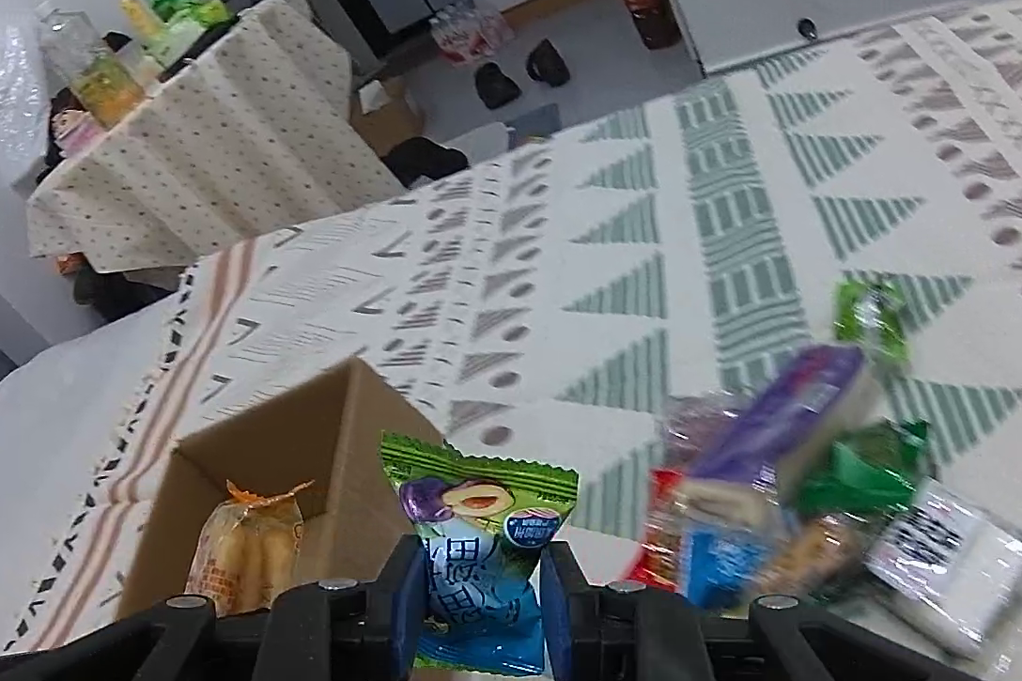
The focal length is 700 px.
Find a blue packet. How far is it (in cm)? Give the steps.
Pixel: (484, 518)
Edges: (440, 666), (481, 458)
Size in the image = sqrt((481 - 440)**2 + (666 - 458)**2) = 212 px
Actual size ~ 4.4 cm
Distance from the camera = focal length * actual size / size in the image = 700 * 4.4 / 212 = 14.5 cm
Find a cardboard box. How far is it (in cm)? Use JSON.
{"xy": [359, 527], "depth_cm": 29.1}
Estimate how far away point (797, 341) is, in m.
0.352
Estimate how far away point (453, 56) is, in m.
2.479
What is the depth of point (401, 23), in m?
3.108
